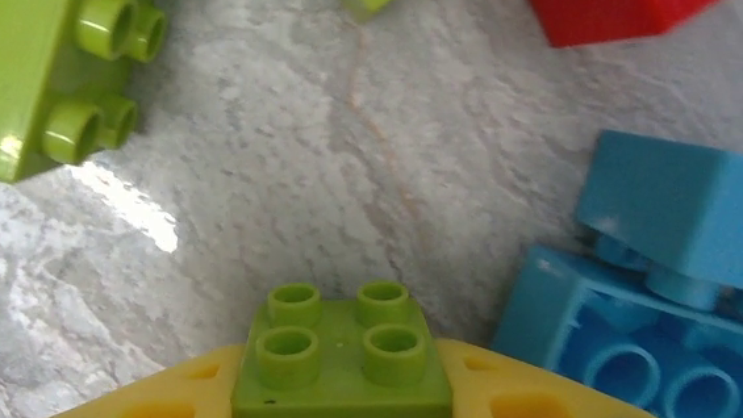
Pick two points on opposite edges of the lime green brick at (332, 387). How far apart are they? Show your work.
Physical size ≈ 3.0 cm
Edges: (236, 387), (449, 387)
Size in the image = 449 − 236 = 213 px
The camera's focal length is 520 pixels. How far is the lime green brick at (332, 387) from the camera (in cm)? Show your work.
Depth = focal length × physical size / size in the image = 520 × 3.0 / 213 = 7.3 cm
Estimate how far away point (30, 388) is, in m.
0.10
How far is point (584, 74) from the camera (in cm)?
10.0
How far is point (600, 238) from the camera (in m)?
0.10
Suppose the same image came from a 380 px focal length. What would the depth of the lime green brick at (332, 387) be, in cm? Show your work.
Depth = focal length × physical size / size in the image = 380 × 3.0 / 213 = 5.4 cm
